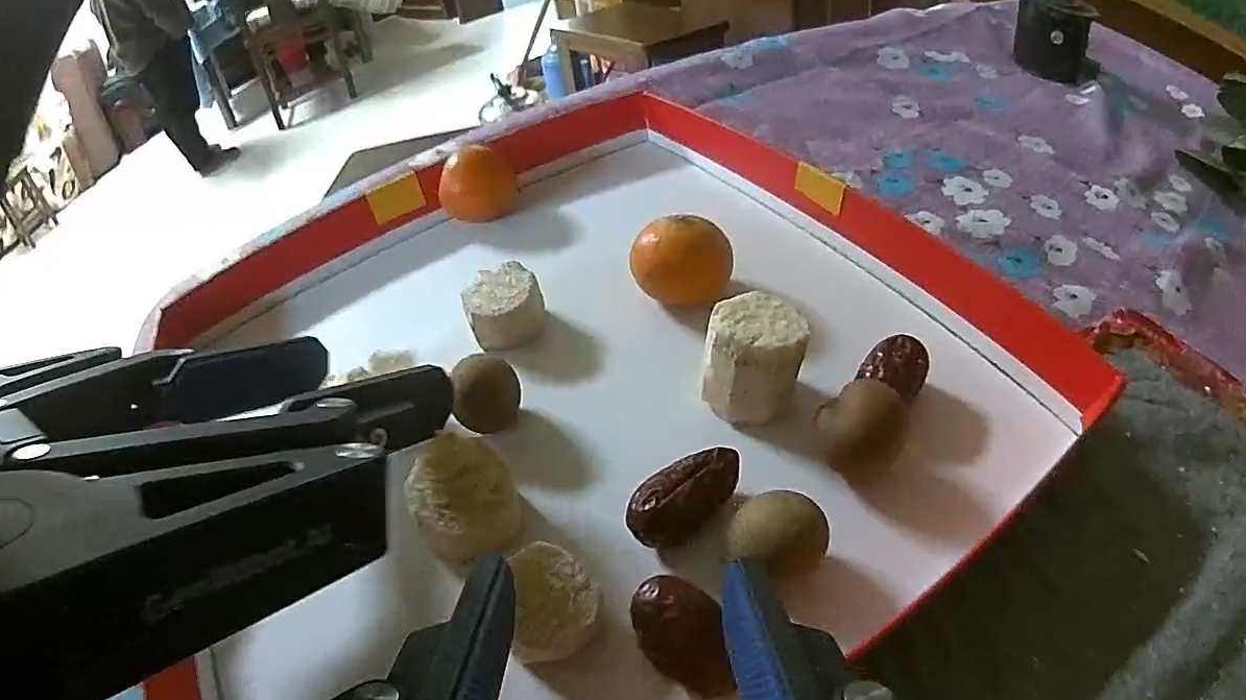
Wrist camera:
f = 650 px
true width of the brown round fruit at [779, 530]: 2.3 centimeters
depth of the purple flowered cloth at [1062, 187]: 25.5 centimeters
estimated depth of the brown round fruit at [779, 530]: 13.5 centimeters
